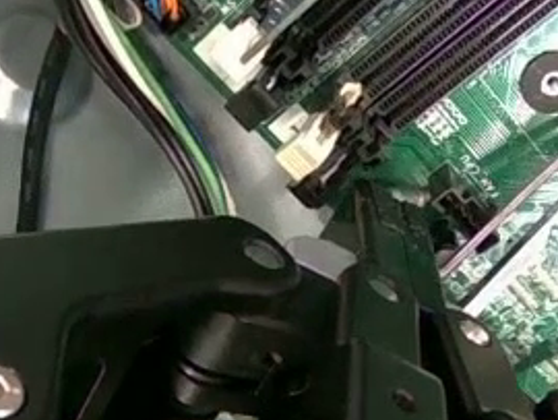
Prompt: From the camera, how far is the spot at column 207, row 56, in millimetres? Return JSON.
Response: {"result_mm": 159}

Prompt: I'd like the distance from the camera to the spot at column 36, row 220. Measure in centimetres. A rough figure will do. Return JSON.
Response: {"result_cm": 19}

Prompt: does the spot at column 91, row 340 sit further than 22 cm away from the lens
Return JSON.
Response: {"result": false}

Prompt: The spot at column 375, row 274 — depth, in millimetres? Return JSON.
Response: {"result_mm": 122}

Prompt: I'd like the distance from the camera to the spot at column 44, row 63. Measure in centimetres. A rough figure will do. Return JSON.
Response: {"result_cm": 17}

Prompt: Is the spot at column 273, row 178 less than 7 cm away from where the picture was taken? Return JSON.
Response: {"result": false}

